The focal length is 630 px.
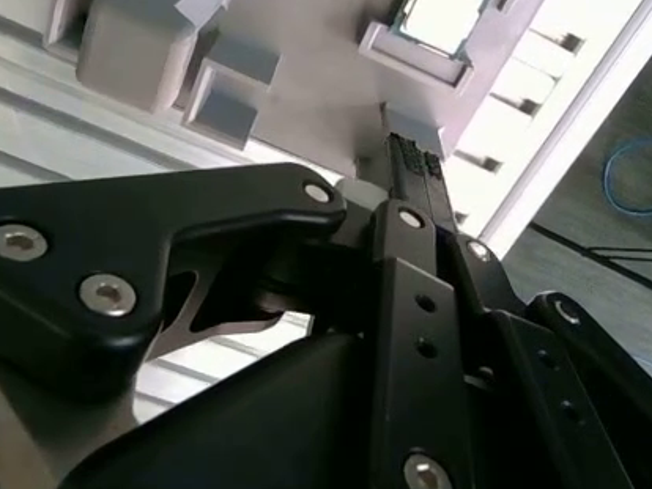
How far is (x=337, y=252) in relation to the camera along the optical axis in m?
0.112

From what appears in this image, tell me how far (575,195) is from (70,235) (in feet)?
4.570

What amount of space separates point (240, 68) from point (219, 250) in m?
0.211

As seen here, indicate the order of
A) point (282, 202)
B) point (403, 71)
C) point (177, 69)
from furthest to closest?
point (403, 71)
point (177, 69)
point (282, 202)

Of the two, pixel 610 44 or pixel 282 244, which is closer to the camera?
pixel 282 244

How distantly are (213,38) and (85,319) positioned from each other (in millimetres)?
274

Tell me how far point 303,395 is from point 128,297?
0.024m

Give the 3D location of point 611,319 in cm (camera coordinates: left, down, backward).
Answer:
(-71.4, 18.9, -152.5)

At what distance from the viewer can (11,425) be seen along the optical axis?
70mm

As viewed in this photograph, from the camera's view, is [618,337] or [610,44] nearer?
[610,44]

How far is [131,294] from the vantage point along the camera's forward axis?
0.076m

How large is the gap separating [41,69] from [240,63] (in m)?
0.121

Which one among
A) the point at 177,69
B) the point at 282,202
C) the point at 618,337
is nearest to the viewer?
the point at 282,202

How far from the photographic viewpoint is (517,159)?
13.97 inches

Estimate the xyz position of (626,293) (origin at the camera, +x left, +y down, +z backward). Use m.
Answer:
(-0.727, 0.118, -1.476)

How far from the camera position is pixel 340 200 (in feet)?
0.380

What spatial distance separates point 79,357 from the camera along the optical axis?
2.72 inches

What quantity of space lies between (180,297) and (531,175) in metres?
0.301

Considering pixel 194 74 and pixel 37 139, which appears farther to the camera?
pixel 37 139

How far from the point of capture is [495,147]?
35.1 centimetres

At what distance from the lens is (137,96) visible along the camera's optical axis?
0.189 metres

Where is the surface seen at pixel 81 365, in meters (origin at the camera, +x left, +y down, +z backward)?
(0.027, 0.013, -0.070)

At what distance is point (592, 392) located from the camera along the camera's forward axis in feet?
0.342
